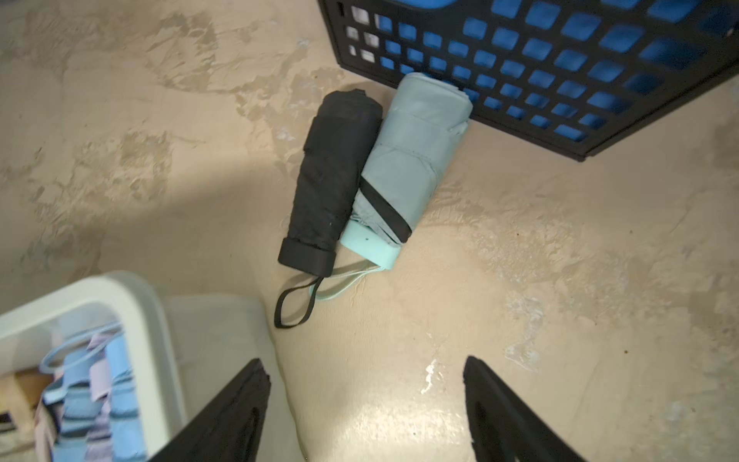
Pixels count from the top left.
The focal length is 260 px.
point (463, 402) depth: 9 in
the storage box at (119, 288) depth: 5 in
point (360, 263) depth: 10 in
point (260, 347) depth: 9 in
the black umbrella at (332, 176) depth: 9 in
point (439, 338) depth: 9 in
